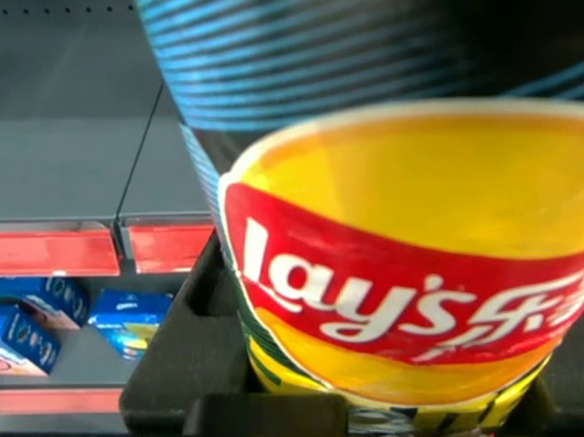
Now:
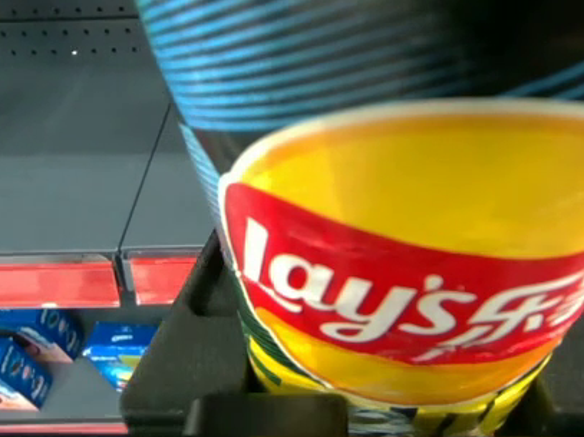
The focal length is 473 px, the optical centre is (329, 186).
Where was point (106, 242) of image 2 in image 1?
[104, 208]
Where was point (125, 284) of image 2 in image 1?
[124, 252]
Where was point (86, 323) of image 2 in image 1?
[92, 290]
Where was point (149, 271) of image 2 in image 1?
[149, 239]
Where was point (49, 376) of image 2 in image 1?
[57, 342]
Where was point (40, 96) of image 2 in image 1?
[34, 58]
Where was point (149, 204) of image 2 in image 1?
[148, 169]
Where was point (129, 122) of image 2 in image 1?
[127, 84]
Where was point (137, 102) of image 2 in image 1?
[134, 63]
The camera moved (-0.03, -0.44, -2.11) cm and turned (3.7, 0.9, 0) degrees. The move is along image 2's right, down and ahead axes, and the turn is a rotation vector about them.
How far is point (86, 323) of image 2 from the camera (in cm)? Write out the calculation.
Match in image 1: (92, 290)
Lens distortion: small
Without the rotation = (92, 290) rotated by (-3.7, -0.9, 0) degrees = (79, 324)
Disparity in x = 79 - 86 = -7 px, too small to triangulate
Depth: about 79.5 cm
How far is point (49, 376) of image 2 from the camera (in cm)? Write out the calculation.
Match in image 1: (57, 342)
Lens distortion: small
Without the rotation = (57, 342) rotated by (-3.7, -0.9, 0) degrees = (40, 378)
Disparity in x = 40 - 49 = -9 px, too small to triangulate
Depth: about 74.6 cm
